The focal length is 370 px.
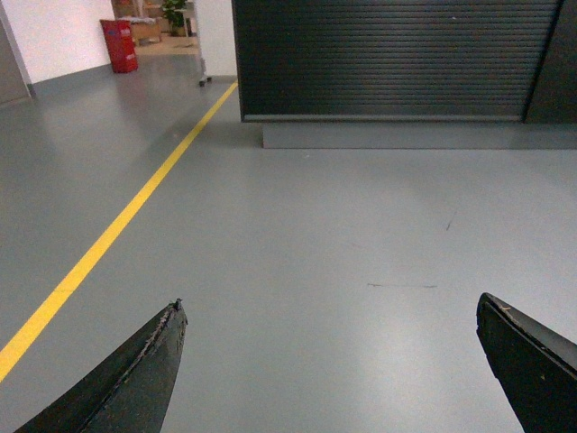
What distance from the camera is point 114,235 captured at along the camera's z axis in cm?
114.2

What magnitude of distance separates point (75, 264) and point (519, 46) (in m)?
1.870

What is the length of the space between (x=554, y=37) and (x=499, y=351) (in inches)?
75.74

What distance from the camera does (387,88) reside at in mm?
1614

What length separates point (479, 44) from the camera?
5.005ft

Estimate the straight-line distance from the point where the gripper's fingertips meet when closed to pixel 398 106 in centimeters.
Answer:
170.8

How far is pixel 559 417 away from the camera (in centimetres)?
7.2

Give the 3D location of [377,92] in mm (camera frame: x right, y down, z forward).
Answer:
(356, -589, 1621)

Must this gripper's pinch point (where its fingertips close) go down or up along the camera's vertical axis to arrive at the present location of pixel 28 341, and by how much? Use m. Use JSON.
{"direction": "down", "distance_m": 0.244}

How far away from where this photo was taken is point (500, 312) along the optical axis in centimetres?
8.8

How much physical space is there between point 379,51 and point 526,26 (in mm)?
607

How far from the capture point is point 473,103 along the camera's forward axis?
1.640 metres

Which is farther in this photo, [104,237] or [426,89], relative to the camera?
[426,89]

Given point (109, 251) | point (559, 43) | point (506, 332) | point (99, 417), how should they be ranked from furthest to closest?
1. point (559, 43)
2. point (109, 251)
3. point (506, 332)
4. point (99, 417)

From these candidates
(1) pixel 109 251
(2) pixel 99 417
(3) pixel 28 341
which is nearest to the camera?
(2) pixel 99 417

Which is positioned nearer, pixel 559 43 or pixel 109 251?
pixel 109 251

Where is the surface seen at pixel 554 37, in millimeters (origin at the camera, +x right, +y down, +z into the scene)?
(1073, -778, 1505)

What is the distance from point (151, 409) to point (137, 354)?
0.047 feet

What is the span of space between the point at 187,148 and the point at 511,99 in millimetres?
1551

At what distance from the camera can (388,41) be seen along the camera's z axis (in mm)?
1521

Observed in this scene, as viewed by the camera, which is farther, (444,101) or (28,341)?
(444,101)

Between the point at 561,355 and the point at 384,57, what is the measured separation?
1.684 m

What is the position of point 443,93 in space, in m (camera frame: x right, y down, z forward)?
(0.652, -0.586, 1.621)

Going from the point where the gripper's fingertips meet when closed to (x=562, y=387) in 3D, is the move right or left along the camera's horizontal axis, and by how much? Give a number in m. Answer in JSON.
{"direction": "right", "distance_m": 0.043}

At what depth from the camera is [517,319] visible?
8.4 cm

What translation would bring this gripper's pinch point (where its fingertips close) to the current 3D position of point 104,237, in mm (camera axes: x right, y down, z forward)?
(-618, 22, 1033)

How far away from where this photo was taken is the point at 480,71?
1577 mm
